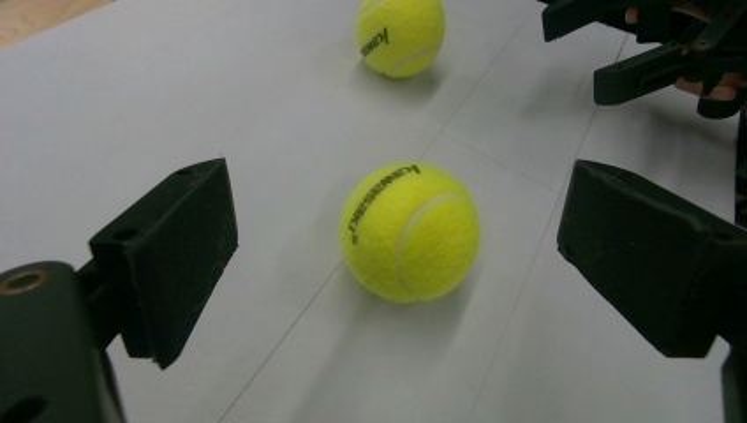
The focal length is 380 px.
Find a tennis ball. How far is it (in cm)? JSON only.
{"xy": [407, 221], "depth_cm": 15.7}
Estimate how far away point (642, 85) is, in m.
0.210
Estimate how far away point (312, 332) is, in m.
0.186
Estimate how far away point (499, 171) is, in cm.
26.1
